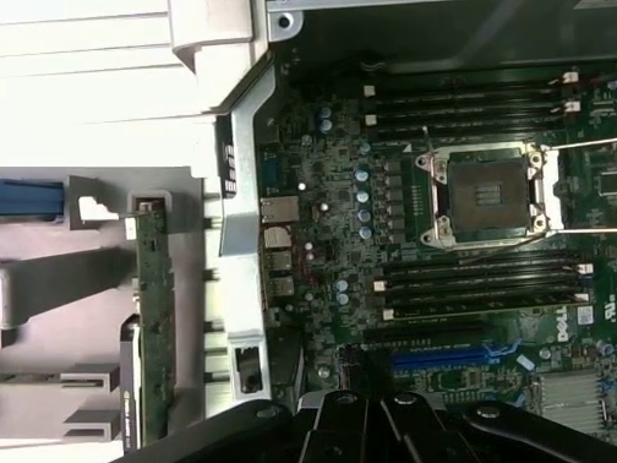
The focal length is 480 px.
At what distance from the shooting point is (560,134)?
338mm

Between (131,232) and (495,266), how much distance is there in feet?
0.812

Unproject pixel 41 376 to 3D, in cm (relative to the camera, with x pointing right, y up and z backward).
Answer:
(-19.8, -10.7, -36.9)

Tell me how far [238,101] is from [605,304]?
0.304 m

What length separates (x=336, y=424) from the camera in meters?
0.098

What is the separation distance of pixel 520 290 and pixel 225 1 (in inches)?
10.81

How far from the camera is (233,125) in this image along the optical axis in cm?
21.6

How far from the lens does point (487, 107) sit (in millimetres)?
339

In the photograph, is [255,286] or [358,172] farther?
[358,172]

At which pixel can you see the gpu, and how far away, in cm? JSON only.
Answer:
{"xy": [149, 314], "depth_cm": 30.7}

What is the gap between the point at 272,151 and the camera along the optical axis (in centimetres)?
34.5

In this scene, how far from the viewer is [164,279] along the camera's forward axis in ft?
1.091

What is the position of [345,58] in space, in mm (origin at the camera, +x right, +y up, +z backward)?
(23, 107, -295)

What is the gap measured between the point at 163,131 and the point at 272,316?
165 millimetres

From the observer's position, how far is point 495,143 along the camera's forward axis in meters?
0.341

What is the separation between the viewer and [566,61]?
0.328m

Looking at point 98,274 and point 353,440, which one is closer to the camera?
point 353,440

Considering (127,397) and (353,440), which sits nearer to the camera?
(353,440)
